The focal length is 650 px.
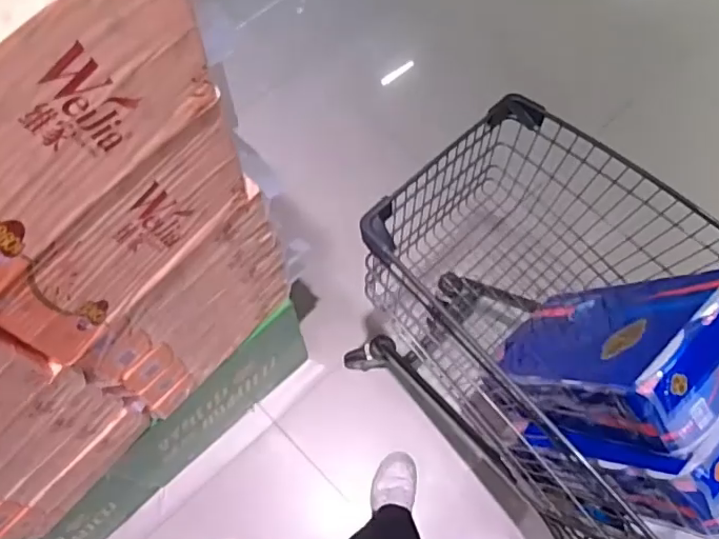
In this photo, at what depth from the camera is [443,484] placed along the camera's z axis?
4.673 feet

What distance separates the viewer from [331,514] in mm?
1431

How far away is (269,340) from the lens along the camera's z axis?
132.4cm

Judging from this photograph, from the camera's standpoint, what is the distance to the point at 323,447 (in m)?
1.518

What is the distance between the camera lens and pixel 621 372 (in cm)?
67.3

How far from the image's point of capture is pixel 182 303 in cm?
93.0
